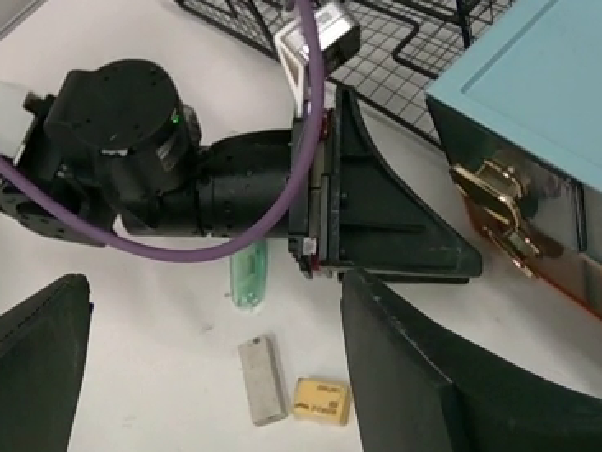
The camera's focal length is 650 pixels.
Prompt: In this picture, how far from the camera is the spot at pixel (109, 142), in centimetres?
Response: 30.4

Prompt: Which one is less deep in the scene, the grey bar at (262, 378) or the spot at pixel (138, 22)?
Response: grey bar at (262, 378)

Prompt: For the spot at pixel (157, 40) and the small yellow block at (321, 401), whose distance to the camera is larger?
Response: spot at pixel (157, 40)

Prompt: distance camera the spot at pixel (137, 258)
In centimetres, please.
Response: 52.0

